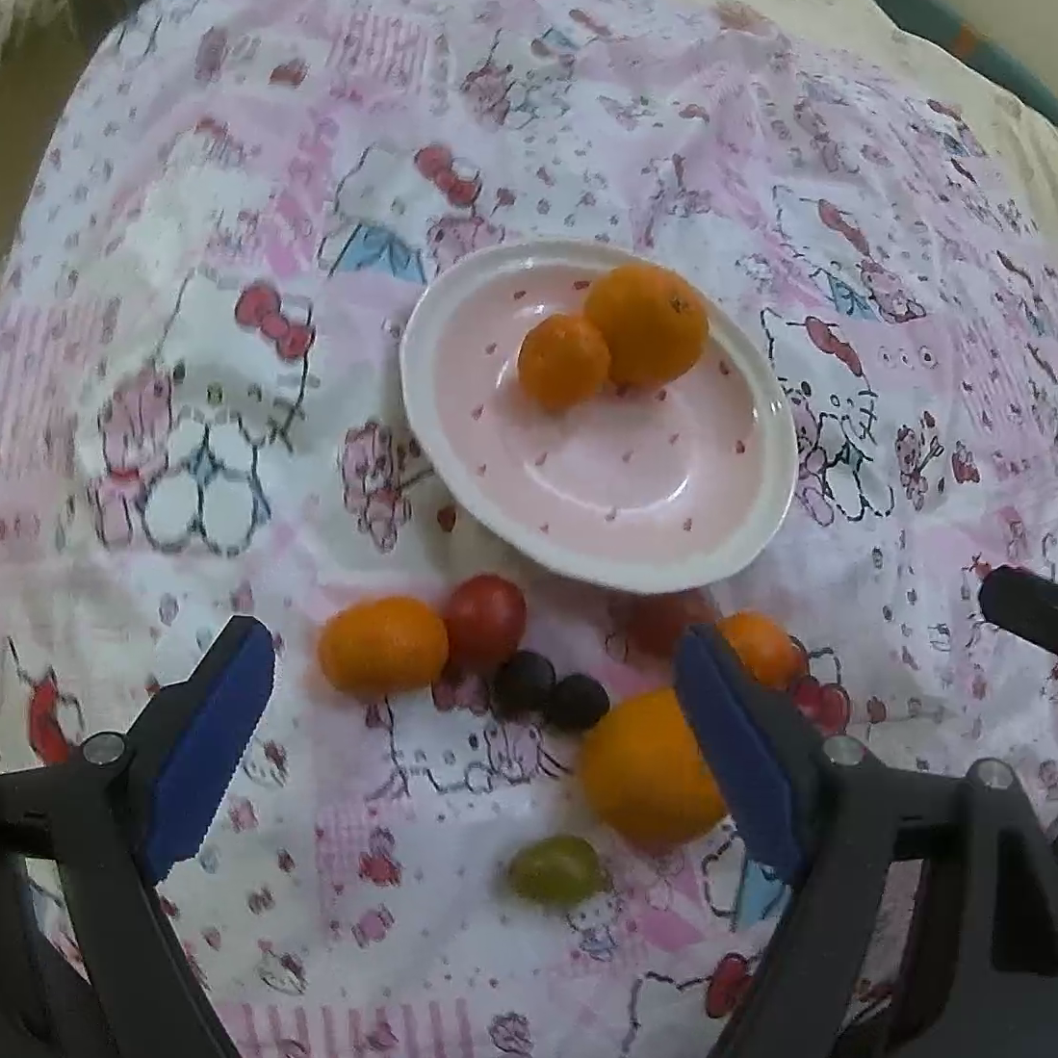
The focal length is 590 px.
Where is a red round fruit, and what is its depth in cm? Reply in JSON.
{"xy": [486, 610], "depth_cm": 21.2}
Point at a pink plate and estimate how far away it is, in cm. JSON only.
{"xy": [662, 489], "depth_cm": 27.2}
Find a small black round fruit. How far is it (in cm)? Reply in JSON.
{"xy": [577, 702], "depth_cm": 21.2}
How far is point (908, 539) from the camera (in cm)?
27.1
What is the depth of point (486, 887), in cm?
17.7
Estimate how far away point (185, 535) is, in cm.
21.1
